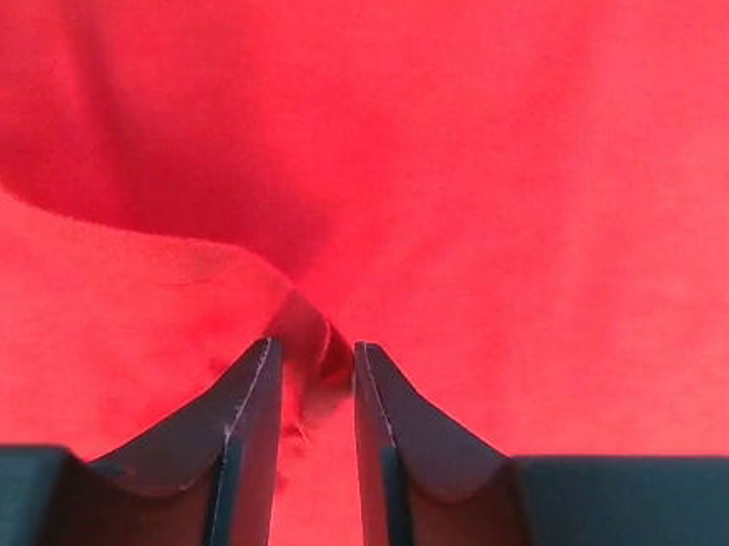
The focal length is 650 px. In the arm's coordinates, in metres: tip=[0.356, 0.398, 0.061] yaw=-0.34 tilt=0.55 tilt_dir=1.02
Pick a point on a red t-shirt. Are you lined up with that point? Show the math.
Red t-shirt: at (540, 125)
Spot straight below the gripper: (300, 300)
Gap right in the image ≈ 0.064 m
Gap up in the image ≈ 0.047 m
Image right, in the arm's axes = (cos(yaw), sin(yaw)) = (cos(-0.34), sin(-0.34)) = (0.943, -0.333)
Image up, in the arm's axes = (-sin(yaw), cos(yaw)) = (0.333, 0.943)
Move = gap right · image right + gap up · image up = 0.064 · (0.943, -0.333) + 0.047 · (0.333, 0.943) = (0.076, 0.023) m
Target = tip + move = (0.356, 0.398) + (0.076, 0.023) = (0.432, 0.421) m
Distance to move = √(0.076² + 0.023²) = 0.079 m
Lined up (within 0.02 m)? 0.079 ≥ 0.02, so no
